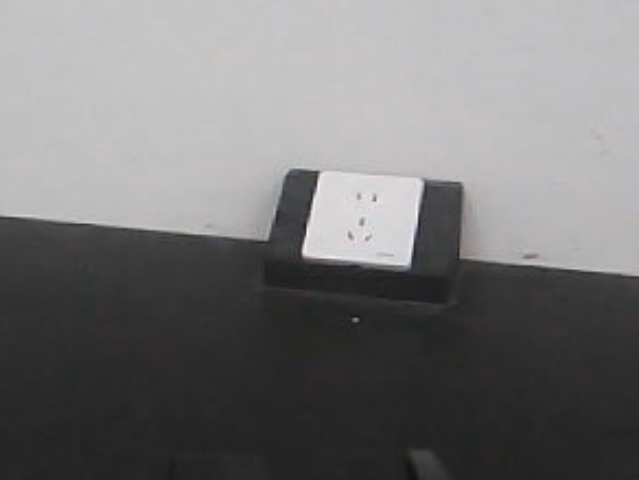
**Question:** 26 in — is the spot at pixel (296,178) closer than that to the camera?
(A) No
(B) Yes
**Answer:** (A)

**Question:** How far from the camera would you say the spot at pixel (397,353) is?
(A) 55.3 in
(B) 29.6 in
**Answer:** (B)

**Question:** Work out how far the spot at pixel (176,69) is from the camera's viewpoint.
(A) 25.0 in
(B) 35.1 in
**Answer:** (B)

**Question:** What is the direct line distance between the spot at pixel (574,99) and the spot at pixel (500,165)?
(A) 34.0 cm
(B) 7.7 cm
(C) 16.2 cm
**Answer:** (B)

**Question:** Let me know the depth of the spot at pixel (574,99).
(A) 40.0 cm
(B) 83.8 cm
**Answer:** (B)

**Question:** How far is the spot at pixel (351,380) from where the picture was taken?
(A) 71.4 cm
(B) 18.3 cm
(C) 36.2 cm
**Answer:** (A)

